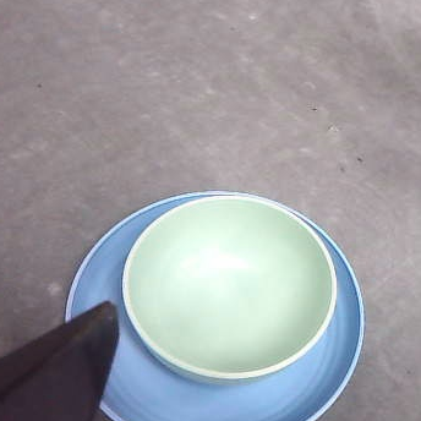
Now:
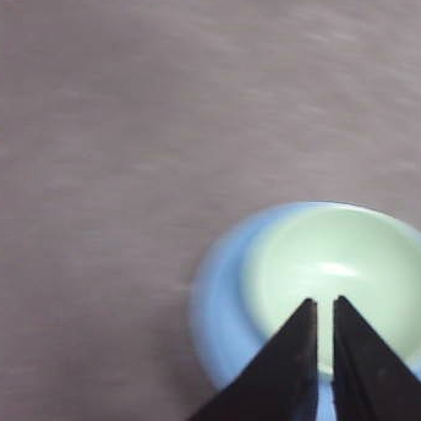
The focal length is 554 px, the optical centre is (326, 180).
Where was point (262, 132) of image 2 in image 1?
[156, 117]
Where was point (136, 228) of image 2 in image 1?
[10, 219]
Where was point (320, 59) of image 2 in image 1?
[222, 40]
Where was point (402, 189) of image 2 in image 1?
[299, 175]
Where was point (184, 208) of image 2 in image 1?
[65, 198]
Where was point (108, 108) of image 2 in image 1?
out of view
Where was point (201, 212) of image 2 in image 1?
[84, 201]
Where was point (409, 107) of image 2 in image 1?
[311, 92]
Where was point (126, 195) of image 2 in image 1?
[1, 184]
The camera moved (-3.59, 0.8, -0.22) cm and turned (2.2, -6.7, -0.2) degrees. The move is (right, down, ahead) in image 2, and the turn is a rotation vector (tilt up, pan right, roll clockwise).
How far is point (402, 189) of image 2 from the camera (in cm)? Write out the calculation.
Same point in image 1: (299, 175)
Lens distortion: small
Without the rotation = (299, 175) rotated by (-2.2, 6.7, 0.2) degrees = (364, 196)
Disparity in x = 364 - 402 = -38 px
Pixels from centre = 364 - 326 = 38 px
Depth = (focal length * move right - pixels from centre * move ahead) / disparity = (554 * (-3.59) - 38 * (-0.22)) / (-38) = (-1988.86 - (-8.36)) / (-38) = -1980.5 / (-38) = 52.1 cm
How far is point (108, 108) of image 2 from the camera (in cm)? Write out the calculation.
Same point in image 1: out of view, so can't triangulate
Depth ≈ 56.2 cm
